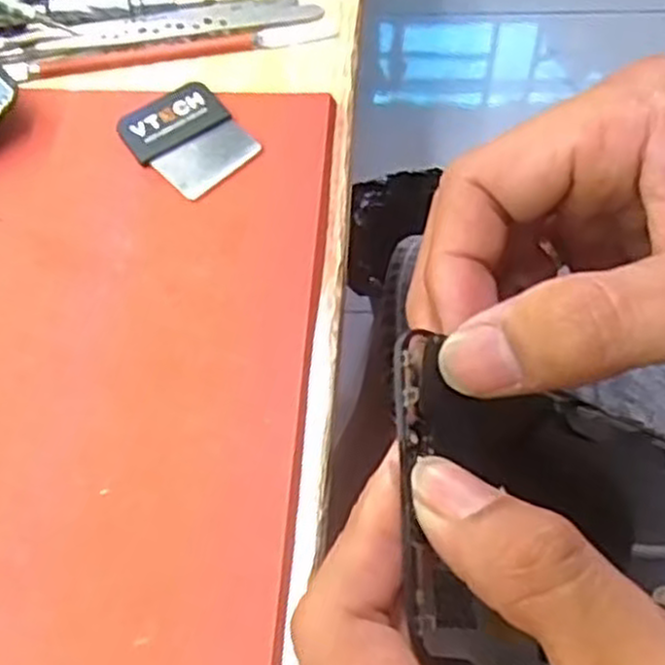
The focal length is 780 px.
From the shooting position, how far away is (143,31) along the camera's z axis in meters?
0.326

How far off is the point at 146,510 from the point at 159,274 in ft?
0.278

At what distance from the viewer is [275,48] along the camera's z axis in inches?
12.86

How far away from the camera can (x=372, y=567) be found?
15.1 cm

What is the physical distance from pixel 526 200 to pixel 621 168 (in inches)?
0.85

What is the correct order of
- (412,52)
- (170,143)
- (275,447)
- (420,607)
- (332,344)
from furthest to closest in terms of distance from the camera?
(412,52), (170,143), (332,344), (275,447), (420,607)

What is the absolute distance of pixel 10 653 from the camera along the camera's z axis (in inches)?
8.46

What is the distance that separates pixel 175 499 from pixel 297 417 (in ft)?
0.148

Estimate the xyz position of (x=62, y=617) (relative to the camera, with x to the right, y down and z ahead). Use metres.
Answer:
(-0.077, 0.081, 0.219)

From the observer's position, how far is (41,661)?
213 mm

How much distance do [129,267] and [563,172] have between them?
15.8cm

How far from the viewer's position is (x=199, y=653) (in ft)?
0.703

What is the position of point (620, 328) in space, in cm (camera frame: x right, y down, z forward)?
(5.7, -0.1, 15.5)

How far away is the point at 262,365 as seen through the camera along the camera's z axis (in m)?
0.254

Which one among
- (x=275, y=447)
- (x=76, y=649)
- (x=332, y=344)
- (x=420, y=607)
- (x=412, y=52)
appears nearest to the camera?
(x=420, y=607)

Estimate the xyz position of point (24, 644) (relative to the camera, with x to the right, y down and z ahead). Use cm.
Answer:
(-8.7, 8.8, 21.6)

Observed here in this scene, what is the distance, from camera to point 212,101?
30.4cm

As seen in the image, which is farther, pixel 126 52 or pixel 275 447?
pixel 126 52

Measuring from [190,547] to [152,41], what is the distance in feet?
0.699

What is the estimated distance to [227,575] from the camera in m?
0.224

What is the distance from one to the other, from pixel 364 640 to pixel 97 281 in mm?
175

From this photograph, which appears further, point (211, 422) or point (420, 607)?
point (211, 422)

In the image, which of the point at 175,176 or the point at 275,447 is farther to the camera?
the point at 175,176
